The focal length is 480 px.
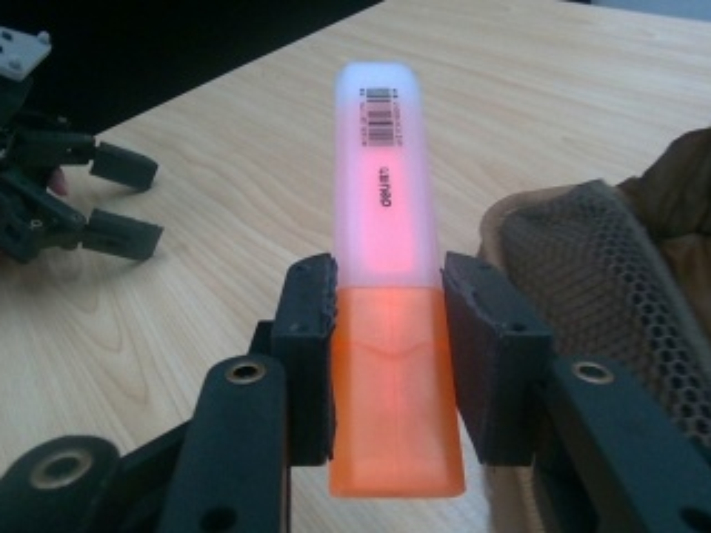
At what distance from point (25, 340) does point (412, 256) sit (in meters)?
0.256

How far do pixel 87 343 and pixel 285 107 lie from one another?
0.249 m

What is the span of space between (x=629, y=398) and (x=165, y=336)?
0.754 ft

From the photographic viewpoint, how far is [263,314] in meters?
0.248

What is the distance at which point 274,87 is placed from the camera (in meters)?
0.442

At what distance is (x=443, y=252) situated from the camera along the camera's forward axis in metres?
0.260

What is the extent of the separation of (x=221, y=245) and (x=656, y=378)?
23.4cm

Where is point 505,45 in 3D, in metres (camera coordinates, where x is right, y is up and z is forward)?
(0.133, 0.197, 0.430)

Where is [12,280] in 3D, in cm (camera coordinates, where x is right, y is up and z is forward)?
(-21.8, -0.9, 30.1)

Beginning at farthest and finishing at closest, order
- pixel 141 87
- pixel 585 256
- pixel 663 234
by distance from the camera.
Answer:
pixel 141 87 → pixel 663 234 → pixel 585 256

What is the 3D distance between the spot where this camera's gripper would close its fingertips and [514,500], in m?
0.077

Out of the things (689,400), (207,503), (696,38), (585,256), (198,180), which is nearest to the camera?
(207,503)

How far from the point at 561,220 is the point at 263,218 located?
0.181 metres

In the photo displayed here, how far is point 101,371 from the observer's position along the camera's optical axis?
0.781ft

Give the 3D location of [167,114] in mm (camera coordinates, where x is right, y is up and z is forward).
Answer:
(-173, 140, 440)

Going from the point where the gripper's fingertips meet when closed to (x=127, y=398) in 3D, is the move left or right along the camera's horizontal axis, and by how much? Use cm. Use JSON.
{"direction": "left", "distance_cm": 11.4}

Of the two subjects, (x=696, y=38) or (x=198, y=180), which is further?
(x=696, y=38)

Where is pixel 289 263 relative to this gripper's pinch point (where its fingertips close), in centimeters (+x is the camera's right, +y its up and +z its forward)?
(-4.4, 0.8, 16.0)

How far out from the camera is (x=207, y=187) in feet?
1.123

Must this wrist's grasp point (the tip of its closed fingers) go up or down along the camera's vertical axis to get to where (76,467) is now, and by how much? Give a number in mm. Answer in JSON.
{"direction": "down", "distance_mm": 17}

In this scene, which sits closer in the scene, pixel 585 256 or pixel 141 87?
pixel 585 256

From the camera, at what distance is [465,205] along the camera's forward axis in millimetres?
283

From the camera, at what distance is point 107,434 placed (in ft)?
0.697

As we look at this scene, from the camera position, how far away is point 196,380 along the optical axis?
22.5 cm

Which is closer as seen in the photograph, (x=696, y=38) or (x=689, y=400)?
(x=689, y=400)

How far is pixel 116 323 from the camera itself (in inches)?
10.26

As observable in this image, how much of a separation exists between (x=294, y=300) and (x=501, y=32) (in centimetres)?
45.6
